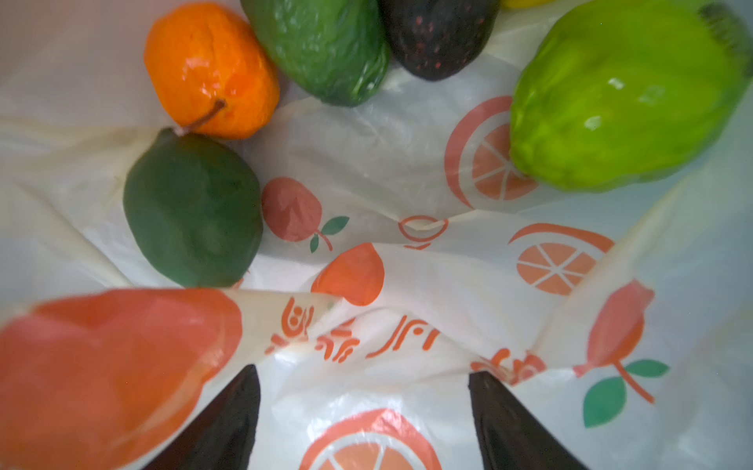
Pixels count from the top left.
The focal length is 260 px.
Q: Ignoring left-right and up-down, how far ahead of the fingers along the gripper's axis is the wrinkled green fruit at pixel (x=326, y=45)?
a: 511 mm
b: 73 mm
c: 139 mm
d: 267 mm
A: b
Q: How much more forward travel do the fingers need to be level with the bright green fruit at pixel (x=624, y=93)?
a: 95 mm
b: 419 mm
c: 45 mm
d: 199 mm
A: c
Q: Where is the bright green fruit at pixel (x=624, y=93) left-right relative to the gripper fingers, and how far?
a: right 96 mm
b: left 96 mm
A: a
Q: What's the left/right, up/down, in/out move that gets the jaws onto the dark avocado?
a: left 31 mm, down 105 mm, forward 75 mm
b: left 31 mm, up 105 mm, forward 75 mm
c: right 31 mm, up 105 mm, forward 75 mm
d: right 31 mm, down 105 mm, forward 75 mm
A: c
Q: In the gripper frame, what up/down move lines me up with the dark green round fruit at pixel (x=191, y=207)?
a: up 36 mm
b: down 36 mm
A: a
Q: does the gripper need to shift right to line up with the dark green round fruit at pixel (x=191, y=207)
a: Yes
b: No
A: b
